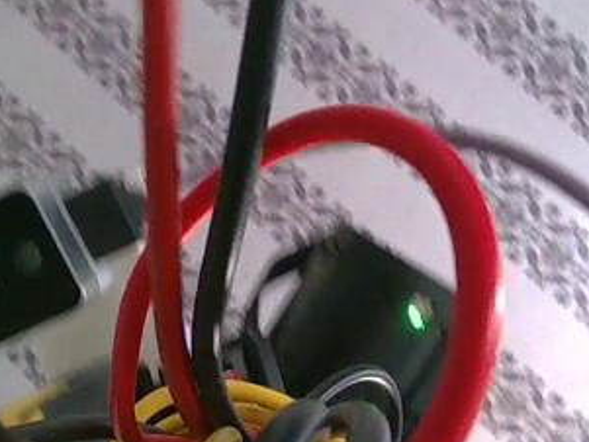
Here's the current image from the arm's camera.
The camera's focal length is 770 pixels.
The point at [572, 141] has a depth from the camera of 756 millimetres.
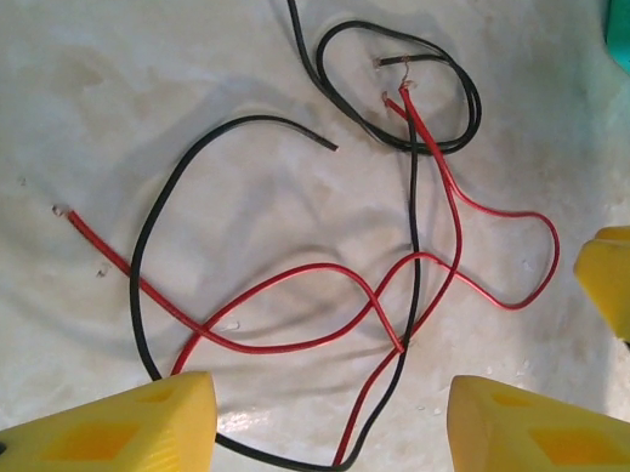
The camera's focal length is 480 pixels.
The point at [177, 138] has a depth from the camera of 180 millimetres.
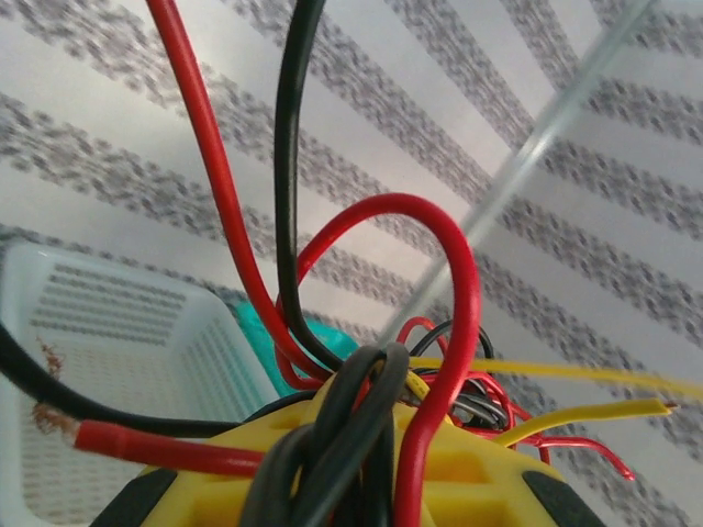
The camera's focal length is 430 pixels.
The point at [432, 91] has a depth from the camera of 690 millimetres.
